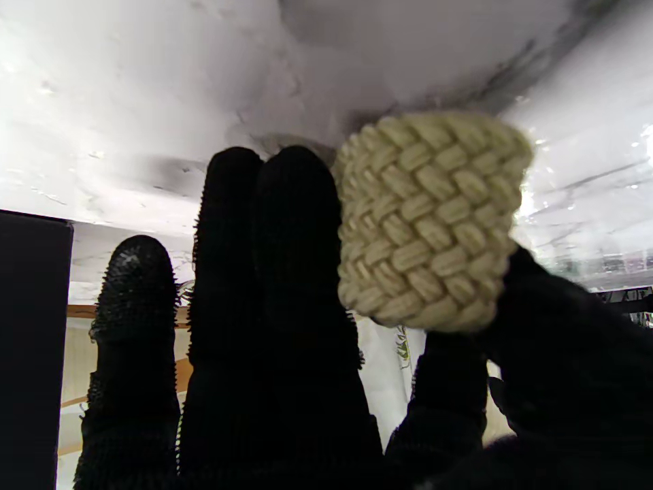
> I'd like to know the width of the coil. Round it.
~3 cm
